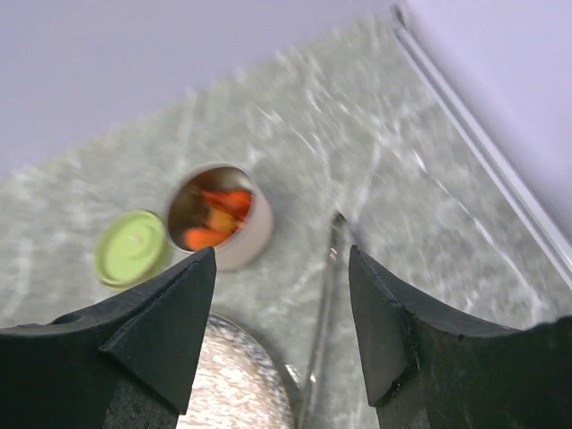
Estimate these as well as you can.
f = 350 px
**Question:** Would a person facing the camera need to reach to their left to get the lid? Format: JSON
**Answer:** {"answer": "no"}

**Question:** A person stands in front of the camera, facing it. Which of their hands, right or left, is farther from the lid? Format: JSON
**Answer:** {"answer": "left"}

